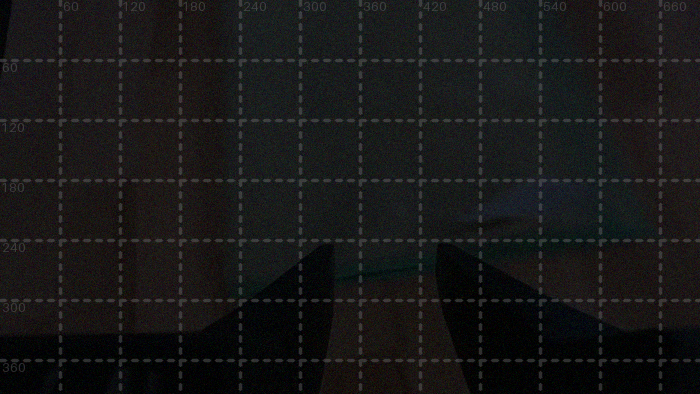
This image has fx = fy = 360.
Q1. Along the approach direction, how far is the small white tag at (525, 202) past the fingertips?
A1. I'd say 72 mm.

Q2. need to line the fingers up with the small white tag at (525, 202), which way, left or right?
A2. Right, no doubt.

